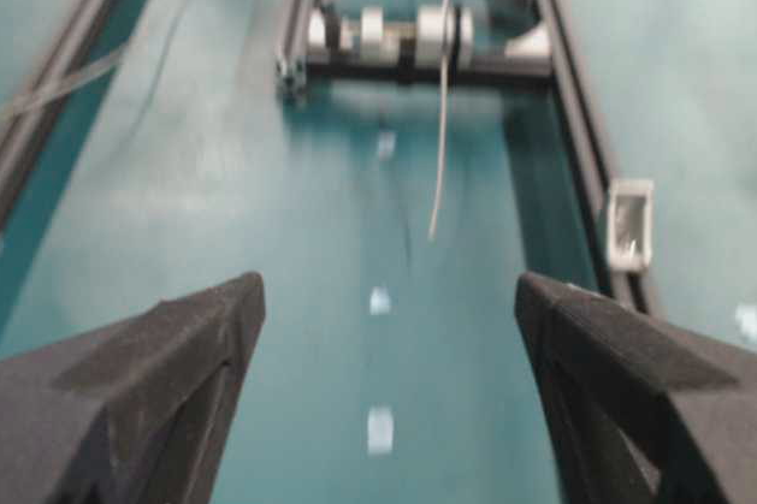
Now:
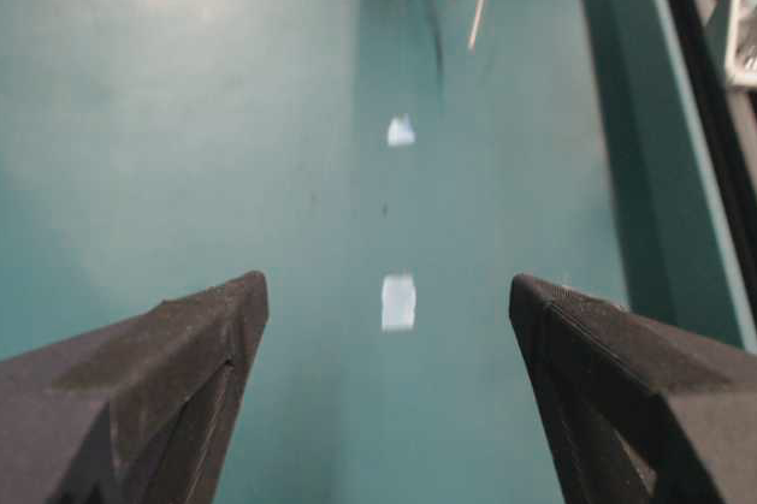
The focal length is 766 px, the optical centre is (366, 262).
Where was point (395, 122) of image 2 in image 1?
[376, 293]
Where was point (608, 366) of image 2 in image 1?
on the gripper
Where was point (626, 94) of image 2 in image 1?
[548, 267]
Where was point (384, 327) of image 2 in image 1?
[369, 450]
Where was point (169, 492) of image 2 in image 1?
on the gripper
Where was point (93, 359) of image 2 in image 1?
on the gripper
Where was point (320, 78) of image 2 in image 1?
[320, 262]
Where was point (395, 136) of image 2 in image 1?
[376, 306]
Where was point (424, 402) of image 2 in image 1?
out of view
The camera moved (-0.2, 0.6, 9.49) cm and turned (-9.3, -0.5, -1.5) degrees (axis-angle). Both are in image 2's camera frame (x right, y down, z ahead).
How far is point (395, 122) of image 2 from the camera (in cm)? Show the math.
In image 1: (376, 293)
Lens distortion: small
Corrected for the turn = (376, 293) rotated by (9.3, 0.5, 1.5) degrees = (384, 169)
Disparity in y = 169 - 122 = 47 px
Pixels from centre = 169 - 262 = -93 px
Depth = (focal length * move down - pixels from centre * move ahead) / disparity = (766 * 0.6 - (-93) * 9.49) / 47 = (459.6 - (-882.57)) / 47 = 1342.17 / 47 = 28.6 cm
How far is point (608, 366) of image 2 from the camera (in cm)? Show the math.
In image 1: it moves with the camera, so can't triangulate
Depth ~ 10.7 cm
